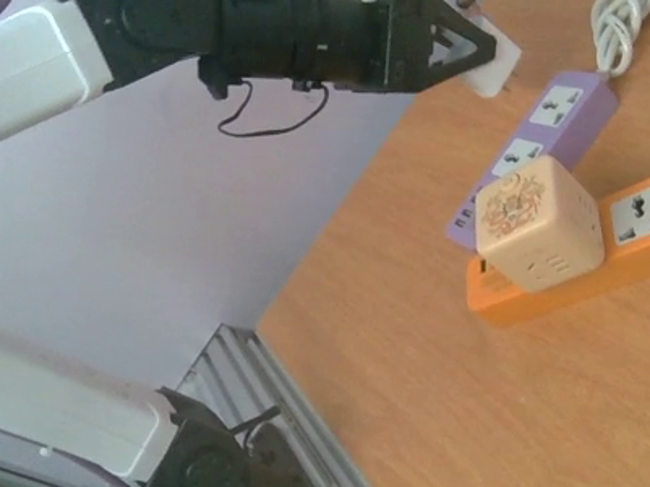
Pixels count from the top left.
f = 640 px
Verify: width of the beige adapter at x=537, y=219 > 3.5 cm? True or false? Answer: true
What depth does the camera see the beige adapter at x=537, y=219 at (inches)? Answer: Around 14.3 in.
